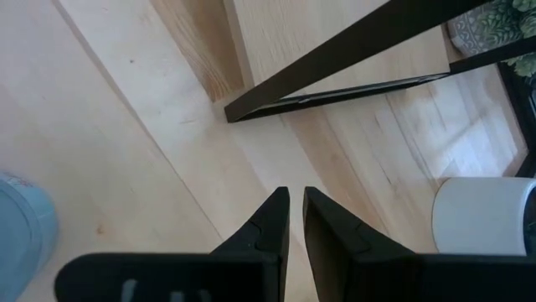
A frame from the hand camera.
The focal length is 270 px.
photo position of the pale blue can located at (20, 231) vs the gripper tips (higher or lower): lower
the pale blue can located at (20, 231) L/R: left
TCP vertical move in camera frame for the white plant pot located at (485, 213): down
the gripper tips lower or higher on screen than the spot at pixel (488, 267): higher
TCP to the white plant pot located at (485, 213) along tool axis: 0.113 m
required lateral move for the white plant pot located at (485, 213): right
